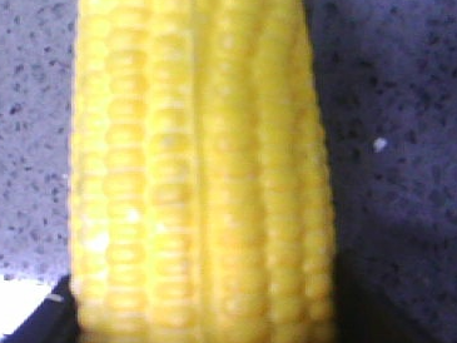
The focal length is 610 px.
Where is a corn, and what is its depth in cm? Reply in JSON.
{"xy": [202, 232], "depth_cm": 9.4}
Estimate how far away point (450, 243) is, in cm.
13.1
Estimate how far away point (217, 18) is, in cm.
10.2
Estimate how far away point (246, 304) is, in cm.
9.3
